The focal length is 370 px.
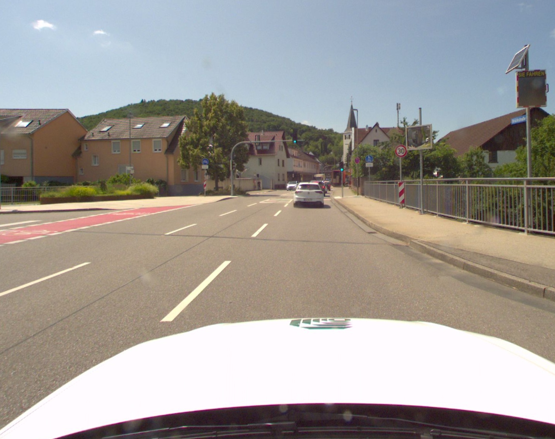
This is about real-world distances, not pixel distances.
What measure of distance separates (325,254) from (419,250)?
2.00 meters

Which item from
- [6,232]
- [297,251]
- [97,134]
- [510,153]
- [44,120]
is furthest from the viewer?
[97,134]

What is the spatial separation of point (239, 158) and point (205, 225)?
2970 cm

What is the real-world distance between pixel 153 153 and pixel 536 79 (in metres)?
41.5

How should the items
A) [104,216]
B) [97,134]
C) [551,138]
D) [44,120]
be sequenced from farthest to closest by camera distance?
[97,134] > [44,120] > [551,138] > [104,216]

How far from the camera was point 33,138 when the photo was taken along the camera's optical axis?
41.7 m

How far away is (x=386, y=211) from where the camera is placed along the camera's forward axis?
15.4 m

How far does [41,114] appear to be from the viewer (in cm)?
4410

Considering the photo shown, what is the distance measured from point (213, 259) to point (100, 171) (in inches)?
1703

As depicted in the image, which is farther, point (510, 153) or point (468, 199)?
point (510, 153)

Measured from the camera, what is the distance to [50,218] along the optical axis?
16735mm

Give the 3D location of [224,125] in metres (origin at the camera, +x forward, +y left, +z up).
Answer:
(38.22, 5.28, 9.59)

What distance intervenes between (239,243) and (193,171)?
32.3m

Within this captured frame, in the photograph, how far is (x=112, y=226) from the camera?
1346 centimetres

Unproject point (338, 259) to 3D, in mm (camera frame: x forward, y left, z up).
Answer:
(7148, -1187, -745)

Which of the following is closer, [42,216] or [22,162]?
[42,216]

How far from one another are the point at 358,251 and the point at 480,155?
106 ft

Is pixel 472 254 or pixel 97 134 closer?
pixel 472 254

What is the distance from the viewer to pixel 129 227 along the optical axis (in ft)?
42.3

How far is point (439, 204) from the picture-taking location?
1246cm

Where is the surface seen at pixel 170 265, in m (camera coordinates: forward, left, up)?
(6.99, 1.86, -0.77)

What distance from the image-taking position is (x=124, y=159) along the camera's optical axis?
44.8 m

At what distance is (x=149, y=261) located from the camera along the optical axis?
7575mm
